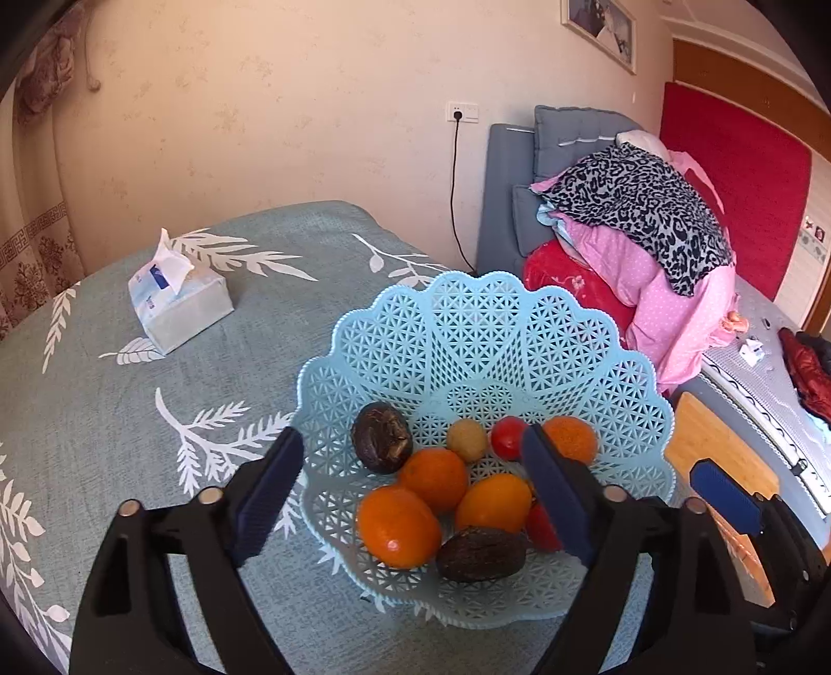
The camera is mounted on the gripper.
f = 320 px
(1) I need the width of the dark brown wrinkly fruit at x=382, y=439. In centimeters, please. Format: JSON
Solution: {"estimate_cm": 3.6}
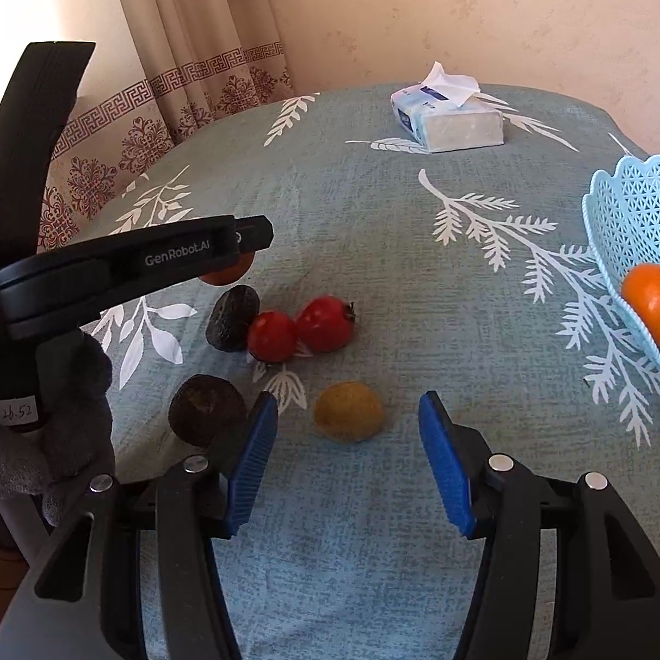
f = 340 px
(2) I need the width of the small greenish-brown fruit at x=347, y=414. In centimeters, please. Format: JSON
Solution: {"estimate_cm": 2.9}
